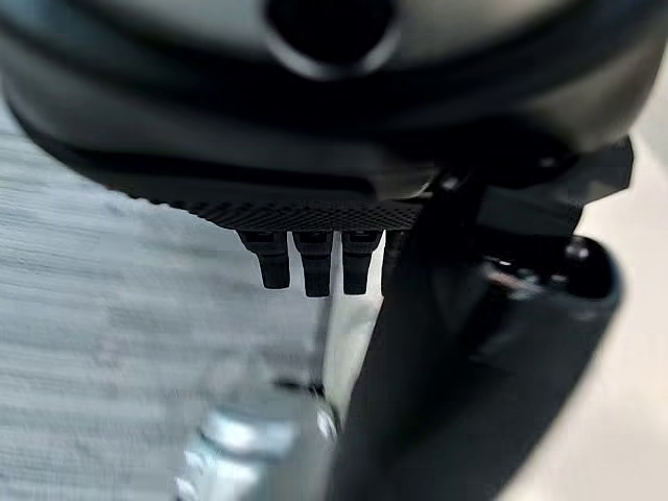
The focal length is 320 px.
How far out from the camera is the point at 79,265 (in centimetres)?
60.0

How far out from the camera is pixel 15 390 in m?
0.552

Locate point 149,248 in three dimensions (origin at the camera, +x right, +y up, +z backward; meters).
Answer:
(-0.388, 0.027, -0.617)

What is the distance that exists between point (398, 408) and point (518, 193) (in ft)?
0.156

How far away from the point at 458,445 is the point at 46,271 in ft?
2.612

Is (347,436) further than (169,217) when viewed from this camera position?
No

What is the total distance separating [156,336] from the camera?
587 mm

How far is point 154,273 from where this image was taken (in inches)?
23.95

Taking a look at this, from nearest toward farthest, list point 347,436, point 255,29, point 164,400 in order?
point 255,29, point 347,436, point 164,400

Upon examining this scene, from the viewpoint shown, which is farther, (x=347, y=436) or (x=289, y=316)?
(x=289, y=316)

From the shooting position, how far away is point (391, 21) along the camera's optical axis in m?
0.042

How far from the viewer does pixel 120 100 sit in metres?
0.046

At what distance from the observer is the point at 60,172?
639 millimetres

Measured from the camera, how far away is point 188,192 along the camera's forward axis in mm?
63

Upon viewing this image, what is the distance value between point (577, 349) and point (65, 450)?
2.564 ft

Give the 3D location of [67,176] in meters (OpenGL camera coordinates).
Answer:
(-0.570, 0.174, -0.637)

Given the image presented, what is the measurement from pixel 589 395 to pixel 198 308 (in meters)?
0.596

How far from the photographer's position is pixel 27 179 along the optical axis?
63.1cm

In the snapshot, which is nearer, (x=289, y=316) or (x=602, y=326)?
(x=602, y=326)

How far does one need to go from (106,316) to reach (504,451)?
0.713 metres

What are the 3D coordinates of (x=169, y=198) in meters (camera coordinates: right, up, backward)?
(-0.037, 0.013, -0.065)

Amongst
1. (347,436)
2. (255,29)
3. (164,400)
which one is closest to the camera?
(255,29)
